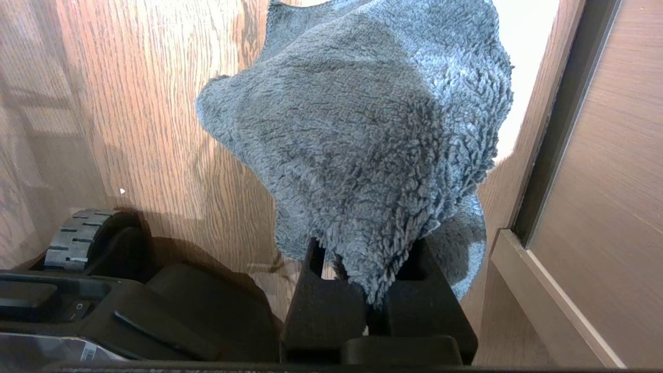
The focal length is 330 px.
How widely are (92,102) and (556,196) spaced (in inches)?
23.97

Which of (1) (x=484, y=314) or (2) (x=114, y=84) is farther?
(1) (x=484, y=314)

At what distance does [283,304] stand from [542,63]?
52.7 cm

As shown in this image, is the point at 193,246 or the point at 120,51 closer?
the point at 120,51

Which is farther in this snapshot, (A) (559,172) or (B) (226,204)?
(B) (226,204)

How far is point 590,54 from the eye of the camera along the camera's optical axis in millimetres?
353

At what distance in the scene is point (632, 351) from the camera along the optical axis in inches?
12.18

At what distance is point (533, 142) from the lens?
0.43 m

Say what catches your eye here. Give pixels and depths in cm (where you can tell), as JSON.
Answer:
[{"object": "ribbed black wheel", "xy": [73, 240], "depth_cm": 41.5}, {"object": "cloth", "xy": [362, 135]}]

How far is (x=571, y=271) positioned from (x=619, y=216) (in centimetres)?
9.1

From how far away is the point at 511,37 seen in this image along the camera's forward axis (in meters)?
0.40

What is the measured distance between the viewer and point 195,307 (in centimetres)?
45.7

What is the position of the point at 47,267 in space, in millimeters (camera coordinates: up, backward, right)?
(-93, -402, -348)

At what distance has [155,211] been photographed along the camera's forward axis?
20.33 inches

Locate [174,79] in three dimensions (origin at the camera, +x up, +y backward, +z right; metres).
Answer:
(0.143, -0.430, -0.206)

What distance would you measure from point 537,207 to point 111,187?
60.5 cm

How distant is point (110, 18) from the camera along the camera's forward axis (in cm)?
40.0

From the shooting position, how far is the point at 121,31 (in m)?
0.41
